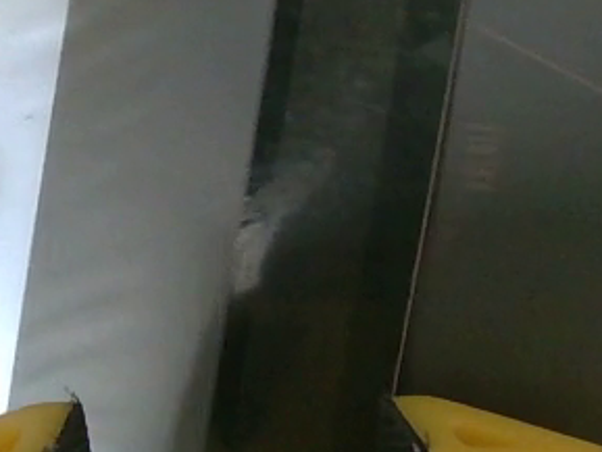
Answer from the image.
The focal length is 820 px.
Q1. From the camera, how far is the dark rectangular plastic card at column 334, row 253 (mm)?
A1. 104 mm

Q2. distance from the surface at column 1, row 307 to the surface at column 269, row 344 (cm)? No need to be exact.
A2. 5 cm

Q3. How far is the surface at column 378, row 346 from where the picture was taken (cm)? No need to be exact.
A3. 10 cm

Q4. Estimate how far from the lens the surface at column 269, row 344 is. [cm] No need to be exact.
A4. 11 cm

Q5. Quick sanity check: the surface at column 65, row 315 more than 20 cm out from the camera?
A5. no

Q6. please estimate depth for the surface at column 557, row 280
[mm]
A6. 97 mm

